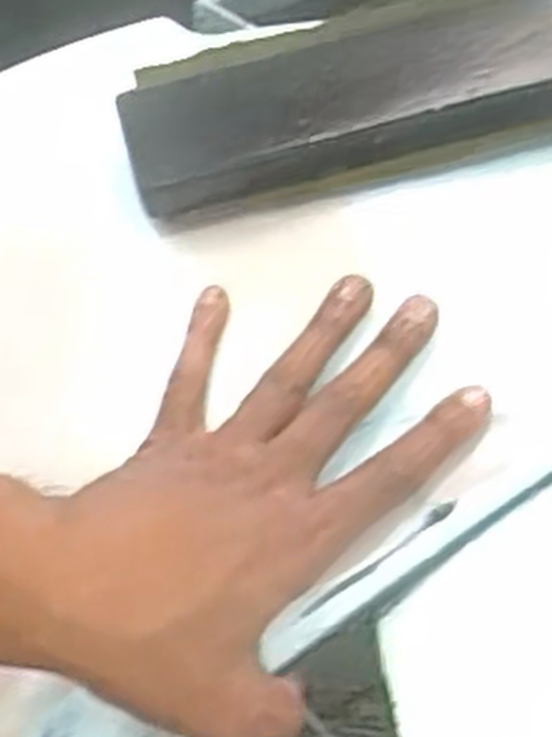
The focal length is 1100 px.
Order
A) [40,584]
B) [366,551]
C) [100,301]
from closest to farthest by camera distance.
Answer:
1. [40,584]
2. [366,551]
3. [100,301]

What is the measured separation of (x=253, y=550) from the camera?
36.6 centimetres

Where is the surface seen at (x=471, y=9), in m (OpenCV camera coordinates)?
(0.085, -0.156, 0.479)

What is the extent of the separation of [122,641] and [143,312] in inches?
15.04

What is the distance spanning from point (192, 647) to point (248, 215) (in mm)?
191

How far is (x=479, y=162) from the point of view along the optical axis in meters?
0.467

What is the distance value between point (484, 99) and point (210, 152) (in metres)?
0.118

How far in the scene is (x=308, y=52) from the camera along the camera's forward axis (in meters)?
0.466

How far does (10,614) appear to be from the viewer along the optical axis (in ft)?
1.045

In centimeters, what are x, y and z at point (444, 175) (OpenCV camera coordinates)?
(7.1, -8.2, 46.6)

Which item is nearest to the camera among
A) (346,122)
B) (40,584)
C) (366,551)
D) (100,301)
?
(40,584)

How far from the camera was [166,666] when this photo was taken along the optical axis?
34.1 centimetres

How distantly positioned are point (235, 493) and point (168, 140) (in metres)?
0.156

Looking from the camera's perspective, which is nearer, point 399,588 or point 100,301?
point 399,588

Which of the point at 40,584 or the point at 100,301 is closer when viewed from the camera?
the point at 40,584

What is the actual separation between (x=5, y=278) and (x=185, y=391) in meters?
0.296

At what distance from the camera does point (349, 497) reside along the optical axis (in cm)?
39.8

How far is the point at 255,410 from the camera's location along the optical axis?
41.2 cm

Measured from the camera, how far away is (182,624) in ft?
1.131

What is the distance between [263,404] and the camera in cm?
41.2

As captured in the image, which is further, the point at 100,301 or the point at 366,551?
the point at 100,301

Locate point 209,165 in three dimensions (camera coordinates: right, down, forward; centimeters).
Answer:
(-2.7, -8.4, 45.1)

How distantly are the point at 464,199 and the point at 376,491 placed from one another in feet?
0.474
